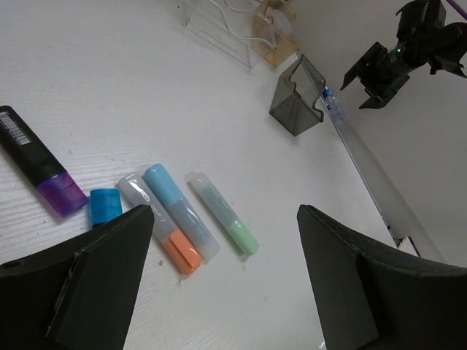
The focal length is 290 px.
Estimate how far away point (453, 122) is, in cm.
63.3
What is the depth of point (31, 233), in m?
0.221
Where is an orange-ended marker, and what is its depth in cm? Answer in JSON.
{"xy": [132, 185], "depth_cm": 28.1}
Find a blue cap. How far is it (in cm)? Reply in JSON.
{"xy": [157, 179], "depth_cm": 29.7}
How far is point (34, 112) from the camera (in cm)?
25.9
